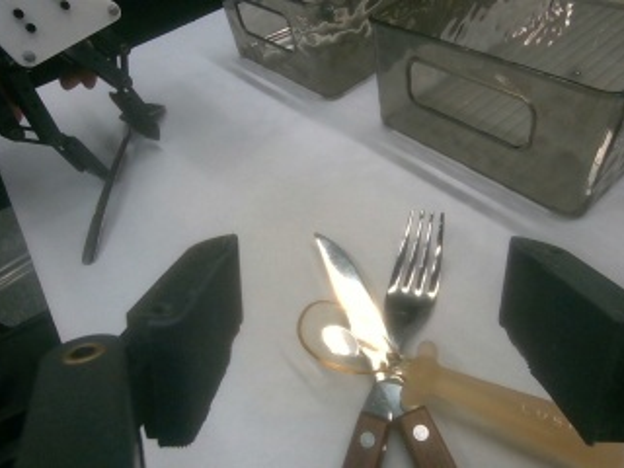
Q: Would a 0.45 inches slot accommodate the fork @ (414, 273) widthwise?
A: no
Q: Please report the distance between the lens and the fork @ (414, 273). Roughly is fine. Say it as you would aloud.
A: nine inches
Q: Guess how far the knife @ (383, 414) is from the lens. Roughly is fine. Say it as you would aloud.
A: seven inches
